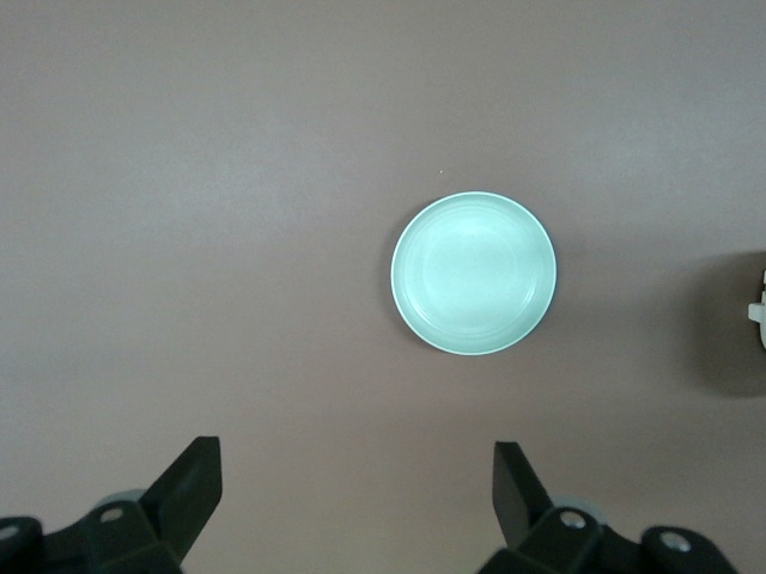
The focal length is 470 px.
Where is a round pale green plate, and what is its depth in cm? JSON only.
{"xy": [474, 260], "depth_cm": 53.6}
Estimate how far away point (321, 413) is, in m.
0.57
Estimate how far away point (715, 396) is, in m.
0.54
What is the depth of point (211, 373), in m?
0.57
